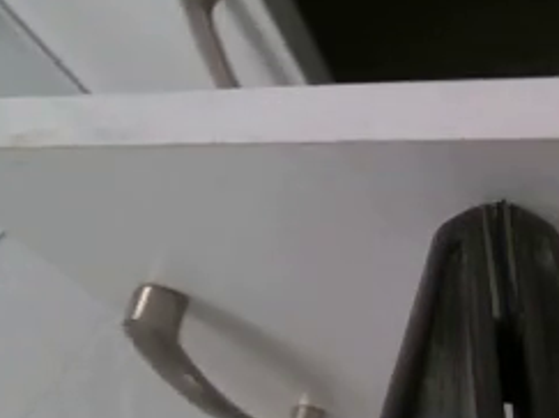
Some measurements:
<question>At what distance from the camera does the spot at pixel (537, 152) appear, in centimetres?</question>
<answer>That's 13.1 centimetres.</answer>
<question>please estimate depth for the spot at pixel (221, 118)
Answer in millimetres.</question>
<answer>Around 162 millimetres.</answer>
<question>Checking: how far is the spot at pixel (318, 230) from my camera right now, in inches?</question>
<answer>The spot at pixel (318, 230) sits about 7.1 inches away.</answer>
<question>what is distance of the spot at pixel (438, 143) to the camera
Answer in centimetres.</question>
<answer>13.9 centimetres.</answer>
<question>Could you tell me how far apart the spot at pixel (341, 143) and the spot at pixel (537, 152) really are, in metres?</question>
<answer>approx 0.038 metres</answer>
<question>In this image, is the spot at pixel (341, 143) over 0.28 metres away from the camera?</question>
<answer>no</answer>
